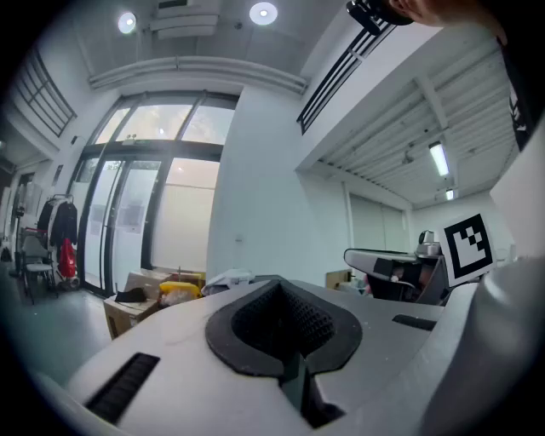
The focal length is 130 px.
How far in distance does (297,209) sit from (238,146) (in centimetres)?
130.8

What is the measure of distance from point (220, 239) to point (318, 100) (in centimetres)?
271.1

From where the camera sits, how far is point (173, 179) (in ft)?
5.478

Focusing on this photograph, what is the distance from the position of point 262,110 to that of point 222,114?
33.85 inches

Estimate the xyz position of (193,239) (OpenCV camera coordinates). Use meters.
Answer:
(-1.140, 0.342, 1.625)

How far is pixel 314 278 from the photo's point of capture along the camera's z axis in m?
1.790

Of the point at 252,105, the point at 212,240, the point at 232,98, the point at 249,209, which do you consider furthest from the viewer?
the point at 232,98

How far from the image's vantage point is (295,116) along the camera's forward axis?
2.348 metres

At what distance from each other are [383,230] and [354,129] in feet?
9.644

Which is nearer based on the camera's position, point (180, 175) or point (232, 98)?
point (180, 175)

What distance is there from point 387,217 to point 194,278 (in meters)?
4.820

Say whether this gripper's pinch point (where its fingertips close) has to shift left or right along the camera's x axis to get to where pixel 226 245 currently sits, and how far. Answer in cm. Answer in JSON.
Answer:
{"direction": "left", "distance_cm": 58.7}

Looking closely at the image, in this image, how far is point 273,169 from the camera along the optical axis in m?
1.902

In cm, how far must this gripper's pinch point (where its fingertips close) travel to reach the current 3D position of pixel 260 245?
155.8

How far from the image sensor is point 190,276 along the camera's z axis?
1497 millimetres

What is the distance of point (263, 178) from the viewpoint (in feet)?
5.953

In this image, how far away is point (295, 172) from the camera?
2.030 m

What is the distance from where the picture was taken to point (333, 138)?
4.484ft

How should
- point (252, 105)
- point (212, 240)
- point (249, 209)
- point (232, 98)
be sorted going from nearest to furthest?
1. point (212, 240)
2. point (249, 209)
3. point (252, 105)
4. point (232, 98)

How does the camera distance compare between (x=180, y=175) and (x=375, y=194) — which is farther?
(x=375, y=194)

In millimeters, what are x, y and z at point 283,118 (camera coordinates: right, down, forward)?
(183, -1933, 2216)

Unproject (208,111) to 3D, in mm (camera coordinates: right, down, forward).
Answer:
(-1394, -2174, 2091)

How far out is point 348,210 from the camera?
2278 millimetres

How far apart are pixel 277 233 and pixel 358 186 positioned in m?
2.151

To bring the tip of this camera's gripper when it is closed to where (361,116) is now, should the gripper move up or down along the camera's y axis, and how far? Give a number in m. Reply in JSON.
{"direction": "up", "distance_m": 1.088}

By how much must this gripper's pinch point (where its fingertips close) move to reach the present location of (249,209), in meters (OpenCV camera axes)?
(-0.344, -0.138, 1.550)

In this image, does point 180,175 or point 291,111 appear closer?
point 180,175
